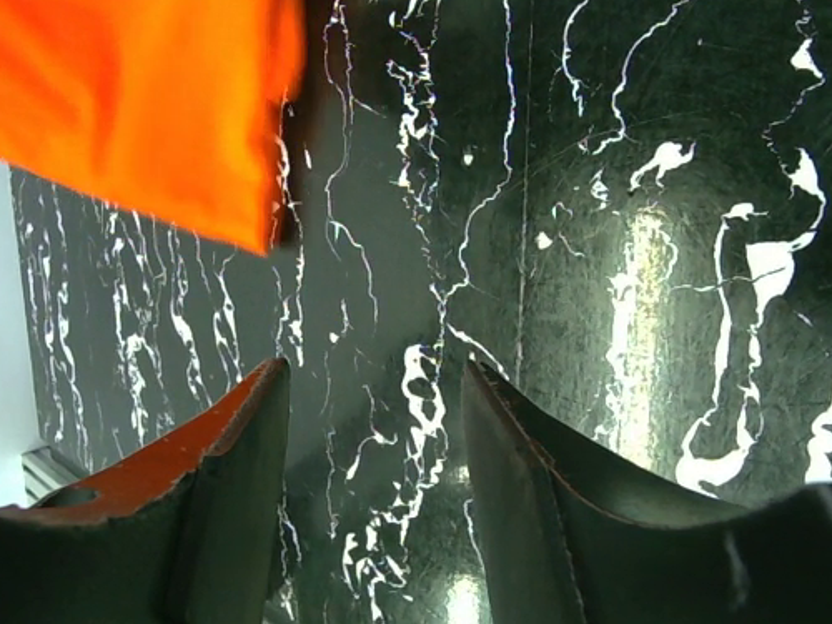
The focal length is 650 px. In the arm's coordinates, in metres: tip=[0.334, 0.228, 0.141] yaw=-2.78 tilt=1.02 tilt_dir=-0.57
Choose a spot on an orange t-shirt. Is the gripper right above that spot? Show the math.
Orange t-shirt: at (105, 34)
Spot straight below the gripper: (618, 311)
Error right in the image ≈ -0.238 m
Error up in the image ≈ 0.129 m
Image right, in the arm's axes = (cos(yaw), sin(yaw)) = (cos(-2.78), sin(-2.78)) = (-0.935, -0.354)
Image up, in the arm's axes = (-sin(yaw), cos(yaw)) = (0.354, -0.935)
Move = error right × image right + error up × image up = -0.238 × (-0.935, -0.354) + 0.129 × (0.354, -0.935) = (0.268, -0.036) m
New position = tip + move = (0.334, 0.228) + (0.268, -0.036) = (0.602, 0.192) m
Distance to move = √(0.268² + (-0.036)²) = 0.270 m
Lined up (within 0.02 m)? 0.270 ≥ 0.02, so no
